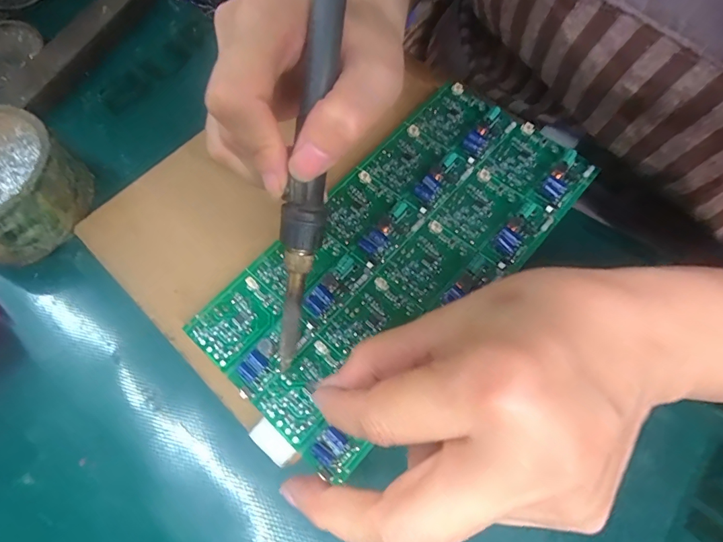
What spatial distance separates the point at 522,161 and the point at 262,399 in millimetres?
200

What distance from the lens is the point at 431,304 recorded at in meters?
0.215

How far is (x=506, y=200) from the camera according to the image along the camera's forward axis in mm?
241

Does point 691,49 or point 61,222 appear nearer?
point 691,49

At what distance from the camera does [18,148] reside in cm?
24.5

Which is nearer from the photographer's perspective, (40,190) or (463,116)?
(40,190)

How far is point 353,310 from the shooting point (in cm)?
21.1

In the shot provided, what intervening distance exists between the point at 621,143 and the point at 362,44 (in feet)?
0.482

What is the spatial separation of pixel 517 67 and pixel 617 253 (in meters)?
0.139

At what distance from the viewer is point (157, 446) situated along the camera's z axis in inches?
7.65

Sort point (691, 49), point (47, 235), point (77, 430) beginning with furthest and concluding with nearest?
point (47, 235) > point (77, 430) > point (691, 49)

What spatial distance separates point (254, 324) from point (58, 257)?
0.144 meters

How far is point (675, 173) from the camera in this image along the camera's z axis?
0.212m

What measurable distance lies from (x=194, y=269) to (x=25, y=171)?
12.8 cm

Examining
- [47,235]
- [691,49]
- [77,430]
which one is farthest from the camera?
[47,235]

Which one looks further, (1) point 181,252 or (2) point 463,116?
(2) point 463,116

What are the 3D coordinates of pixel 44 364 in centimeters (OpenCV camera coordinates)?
(-17.7, 5.2, 21.0)

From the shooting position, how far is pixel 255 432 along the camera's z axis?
190mm

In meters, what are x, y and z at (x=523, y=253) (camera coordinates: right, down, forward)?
(0.085, -0.009, 0.226)

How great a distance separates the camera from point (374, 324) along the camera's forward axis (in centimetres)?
20.8

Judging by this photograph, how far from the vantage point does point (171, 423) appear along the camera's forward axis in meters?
0.199

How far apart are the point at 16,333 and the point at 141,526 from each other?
131 millimetres

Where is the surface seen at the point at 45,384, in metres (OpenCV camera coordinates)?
(-0.172, 0.062, 0.204)
